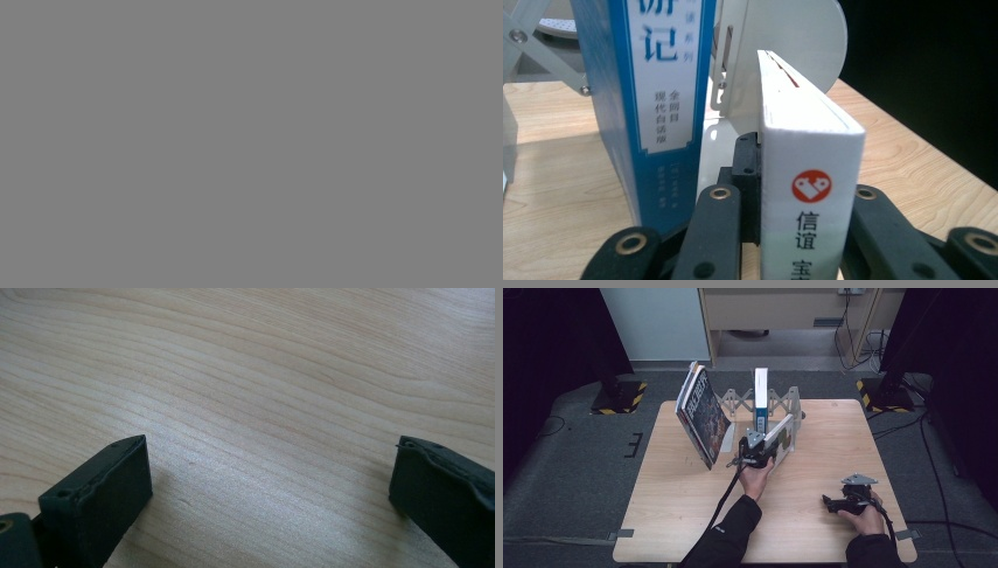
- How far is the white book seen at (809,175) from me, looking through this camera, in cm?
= 5.5
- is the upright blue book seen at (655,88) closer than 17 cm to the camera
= Yep.
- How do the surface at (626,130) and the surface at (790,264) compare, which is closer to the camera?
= surface at (790,264)
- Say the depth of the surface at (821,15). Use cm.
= 17.3
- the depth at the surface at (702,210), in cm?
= 6.7
